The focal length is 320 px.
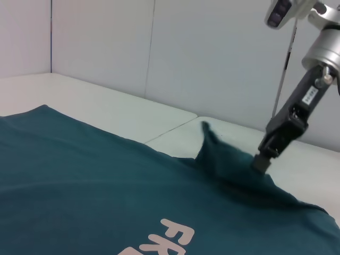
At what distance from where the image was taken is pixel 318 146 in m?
0.79

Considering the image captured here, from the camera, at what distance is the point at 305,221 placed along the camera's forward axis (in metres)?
0.46

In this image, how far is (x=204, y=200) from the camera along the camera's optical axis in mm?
489

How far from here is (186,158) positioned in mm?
618

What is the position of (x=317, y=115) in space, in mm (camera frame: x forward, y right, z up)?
(776, 357, 34)

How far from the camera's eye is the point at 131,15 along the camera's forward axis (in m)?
0.96

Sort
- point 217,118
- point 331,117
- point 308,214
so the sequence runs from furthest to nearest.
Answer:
point 217,118, point 331,117, point 308,214

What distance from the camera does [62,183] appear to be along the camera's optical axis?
0.49 m

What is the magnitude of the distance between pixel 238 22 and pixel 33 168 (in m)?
0.59

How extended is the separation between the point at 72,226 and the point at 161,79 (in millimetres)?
630

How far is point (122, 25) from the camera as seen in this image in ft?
3.21

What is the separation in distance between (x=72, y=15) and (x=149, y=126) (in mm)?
530

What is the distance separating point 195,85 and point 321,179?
1.394 feet

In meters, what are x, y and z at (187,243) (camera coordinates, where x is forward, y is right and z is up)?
(0.394, 0.025, -0.138)

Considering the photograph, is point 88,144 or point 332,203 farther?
point 88,144

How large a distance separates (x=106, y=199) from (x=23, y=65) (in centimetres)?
75.9

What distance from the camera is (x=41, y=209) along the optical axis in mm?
420

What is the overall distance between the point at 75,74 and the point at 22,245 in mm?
831

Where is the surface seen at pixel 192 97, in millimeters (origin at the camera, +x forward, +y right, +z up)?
(922, 76, 92)

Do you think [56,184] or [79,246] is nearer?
[79,246]

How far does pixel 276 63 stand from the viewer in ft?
2.60

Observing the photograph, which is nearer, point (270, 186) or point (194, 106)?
point (270, 186)

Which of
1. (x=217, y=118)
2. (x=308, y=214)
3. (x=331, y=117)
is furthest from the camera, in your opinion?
(x=217, y=118)
